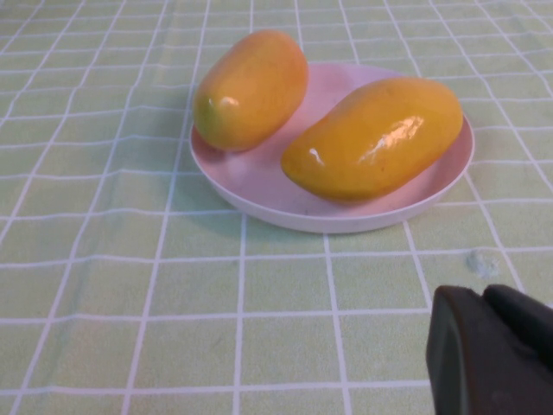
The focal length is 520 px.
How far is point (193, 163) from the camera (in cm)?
36.1
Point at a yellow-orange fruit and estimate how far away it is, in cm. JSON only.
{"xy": [254, 88], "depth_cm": 31.4}
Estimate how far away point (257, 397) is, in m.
0.229
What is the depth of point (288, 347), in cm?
24.8
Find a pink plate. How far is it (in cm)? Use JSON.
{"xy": [248, 179], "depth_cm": 34.2}
